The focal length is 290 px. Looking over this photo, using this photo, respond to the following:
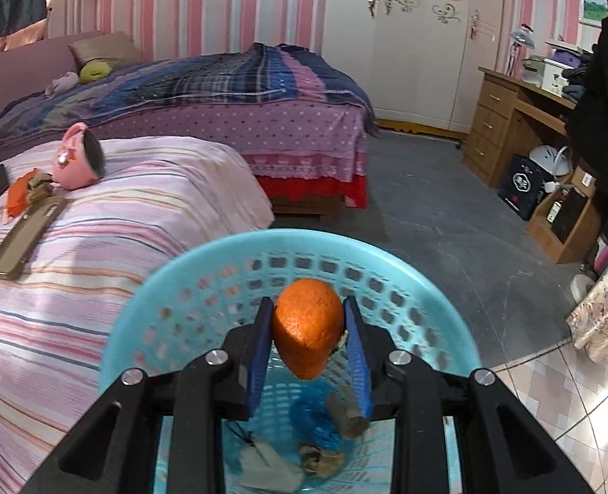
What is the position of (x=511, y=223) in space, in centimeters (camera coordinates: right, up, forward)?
(110.9, 10.7, 123.8)

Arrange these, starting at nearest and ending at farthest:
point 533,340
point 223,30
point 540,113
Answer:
1. point 533,340
2. point 540,113
3. point 223,30

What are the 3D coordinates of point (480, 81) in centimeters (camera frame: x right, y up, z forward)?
(155.5, 142.2, 184.9)

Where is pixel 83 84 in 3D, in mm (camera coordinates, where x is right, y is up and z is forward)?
(-1469, 1038, 1234)

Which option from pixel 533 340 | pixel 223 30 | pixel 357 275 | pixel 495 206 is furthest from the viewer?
pixel 223 30

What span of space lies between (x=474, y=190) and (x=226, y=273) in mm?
1690

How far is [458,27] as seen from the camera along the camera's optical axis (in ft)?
5.12

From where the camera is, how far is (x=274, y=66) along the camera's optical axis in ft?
3.54

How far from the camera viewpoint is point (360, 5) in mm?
1511

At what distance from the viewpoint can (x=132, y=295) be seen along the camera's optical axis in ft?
0.66

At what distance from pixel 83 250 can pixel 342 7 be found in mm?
2236

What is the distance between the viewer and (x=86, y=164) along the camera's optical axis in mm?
285

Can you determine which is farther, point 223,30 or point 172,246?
point 223,30

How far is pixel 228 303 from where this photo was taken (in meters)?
0.27

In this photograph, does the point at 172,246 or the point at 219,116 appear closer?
the point at 172,246

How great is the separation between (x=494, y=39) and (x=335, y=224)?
7.669ft

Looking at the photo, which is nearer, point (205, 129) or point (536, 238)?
point (205, 129)

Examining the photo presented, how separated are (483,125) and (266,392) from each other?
1970 mm

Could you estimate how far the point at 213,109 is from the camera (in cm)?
77.2

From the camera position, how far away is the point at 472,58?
172.8 cm

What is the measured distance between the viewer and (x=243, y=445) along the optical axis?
282 mm

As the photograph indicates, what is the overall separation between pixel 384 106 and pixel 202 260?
2302mm

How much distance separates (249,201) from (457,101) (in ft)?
7.82
